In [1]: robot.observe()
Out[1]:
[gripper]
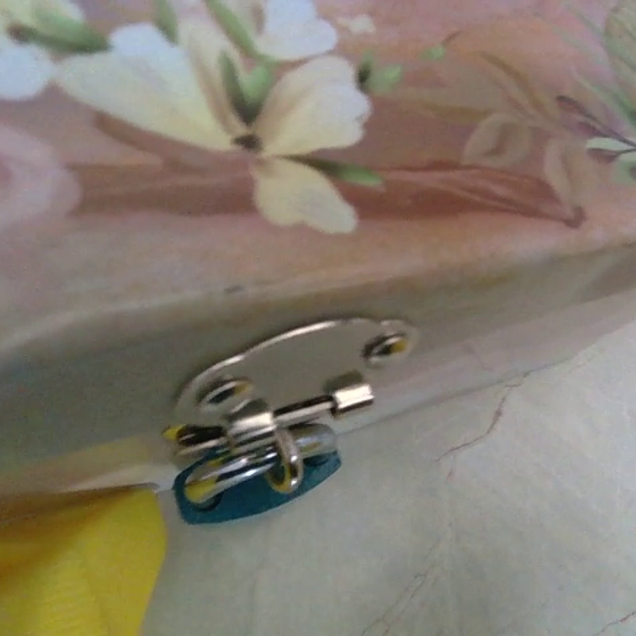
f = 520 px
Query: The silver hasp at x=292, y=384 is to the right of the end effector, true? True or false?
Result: false
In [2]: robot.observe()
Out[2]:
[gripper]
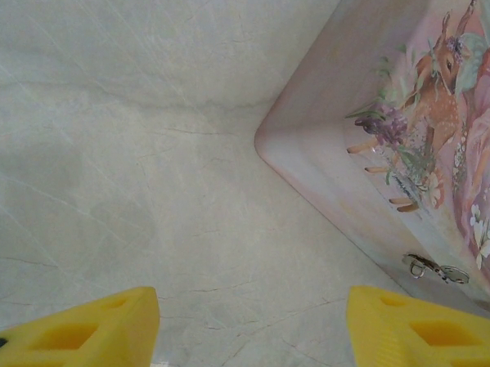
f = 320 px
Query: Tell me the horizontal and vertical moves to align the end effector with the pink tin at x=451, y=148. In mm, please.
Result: right by 99 mm; up by 18 mm
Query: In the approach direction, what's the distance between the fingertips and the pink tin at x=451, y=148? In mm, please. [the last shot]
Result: 81 mm
